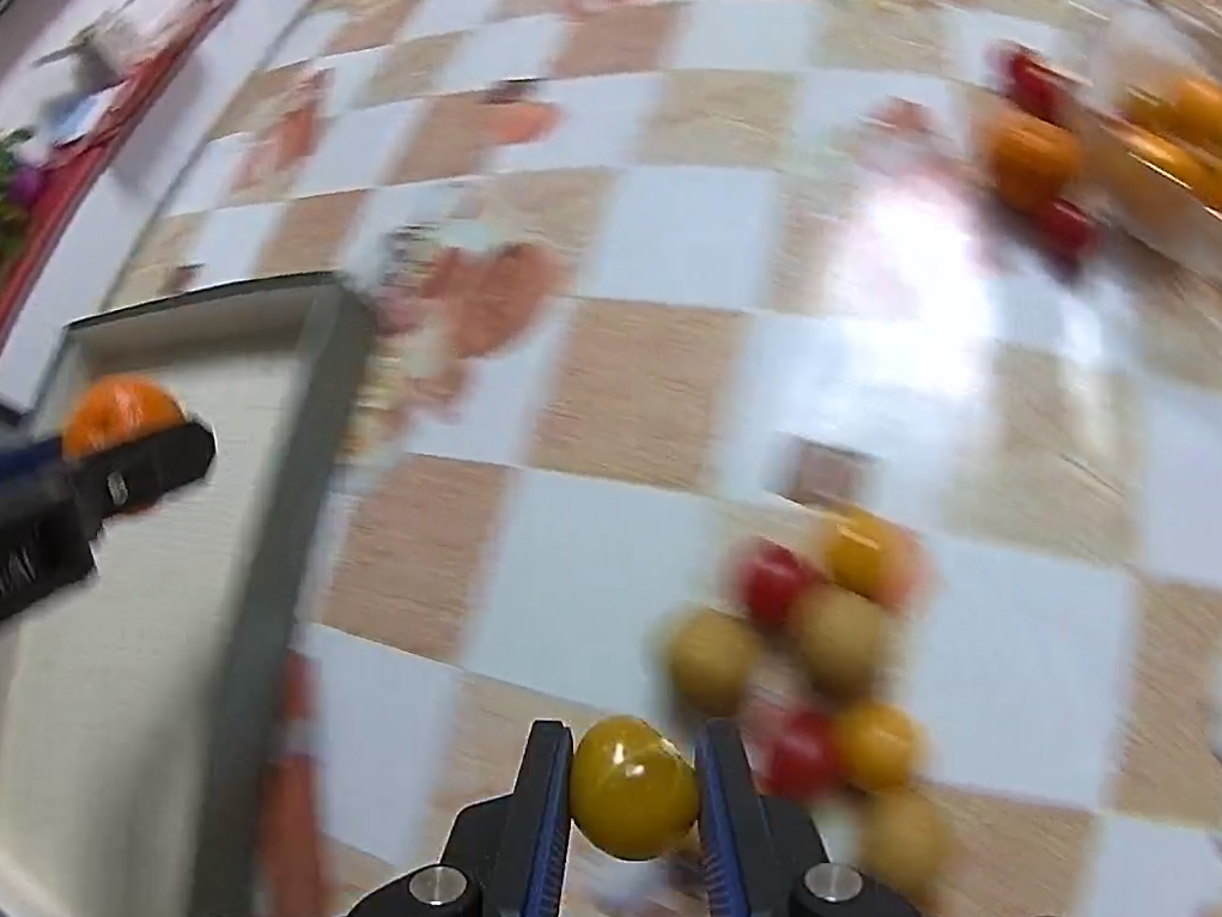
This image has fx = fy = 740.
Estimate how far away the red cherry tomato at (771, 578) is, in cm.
18.7
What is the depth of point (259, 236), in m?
0.320
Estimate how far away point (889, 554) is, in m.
0.178
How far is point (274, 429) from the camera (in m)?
0.265
